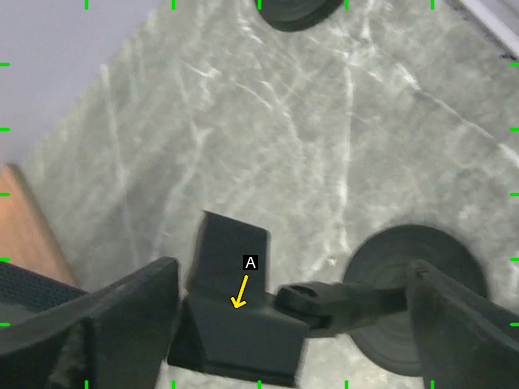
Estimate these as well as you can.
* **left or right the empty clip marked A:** left
